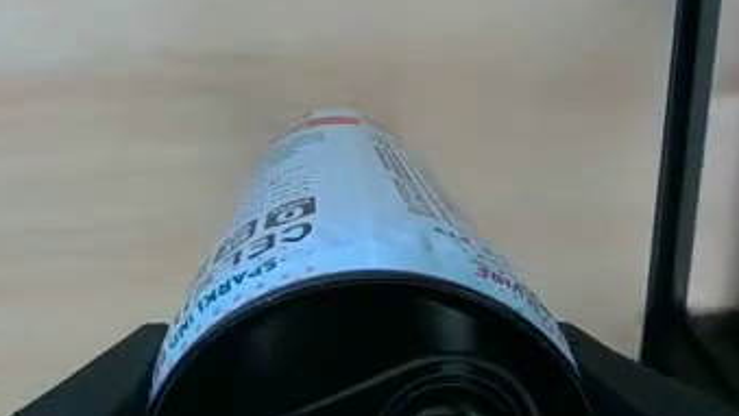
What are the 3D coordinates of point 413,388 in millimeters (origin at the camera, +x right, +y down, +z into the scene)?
(5, 21, 83)

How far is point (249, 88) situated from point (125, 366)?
0.498 feet

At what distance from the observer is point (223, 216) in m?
0.244

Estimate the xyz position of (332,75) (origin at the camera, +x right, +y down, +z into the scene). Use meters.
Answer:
(-0.012, -0.042, 0.227)

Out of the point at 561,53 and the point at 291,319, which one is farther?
the point at 561,53

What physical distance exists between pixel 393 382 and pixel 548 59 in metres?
0.172

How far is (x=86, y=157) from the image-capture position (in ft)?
0.758

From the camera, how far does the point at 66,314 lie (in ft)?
0.835

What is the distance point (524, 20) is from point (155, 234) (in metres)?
0.140

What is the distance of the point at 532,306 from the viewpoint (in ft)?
0.290

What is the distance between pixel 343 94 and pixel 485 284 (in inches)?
6.10

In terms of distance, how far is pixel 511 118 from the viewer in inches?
9.40

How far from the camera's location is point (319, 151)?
14.9 cm

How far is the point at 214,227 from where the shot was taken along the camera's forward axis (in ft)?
0.804

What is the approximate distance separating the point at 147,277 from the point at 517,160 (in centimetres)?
13.6

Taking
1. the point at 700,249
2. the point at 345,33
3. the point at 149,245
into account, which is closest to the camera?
the point at 345,33

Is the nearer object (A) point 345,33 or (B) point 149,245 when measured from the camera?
(A) point 345,33

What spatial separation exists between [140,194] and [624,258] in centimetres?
17.3

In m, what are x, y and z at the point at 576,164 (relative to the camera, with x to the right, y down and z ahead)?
(0.069, -0.014, 0.248)

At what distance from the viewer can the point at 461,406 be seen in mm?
83

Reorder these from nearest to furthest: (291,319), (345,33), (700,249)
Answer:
(291,319), (345,33), (700,249)

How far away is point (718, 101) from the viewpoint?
0.277 meters

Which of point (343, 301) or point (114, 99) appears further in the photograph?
point (114, 99)
